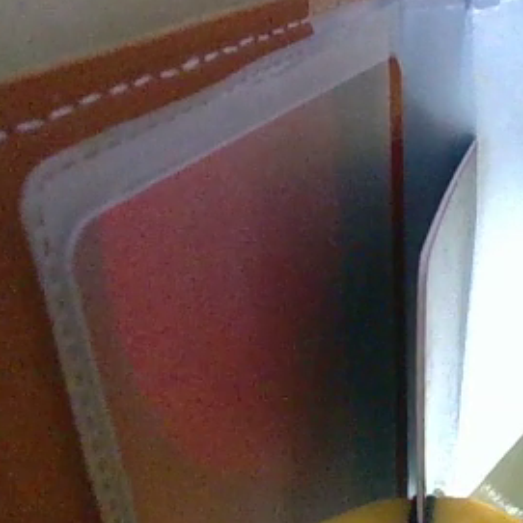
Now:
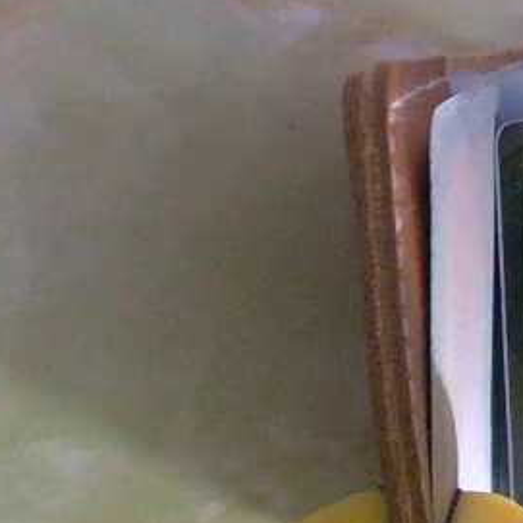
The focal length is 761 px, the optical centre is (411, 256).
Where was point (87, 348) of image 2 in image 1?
out of view
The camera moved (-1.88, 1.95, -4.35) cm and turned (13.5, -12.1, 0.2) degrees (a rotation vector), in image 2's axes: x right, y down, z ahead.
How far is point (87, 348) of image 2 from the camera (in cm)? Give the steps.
Match in image 1: out of view, so can't triangulate
Depth ≈ 9.3 cm
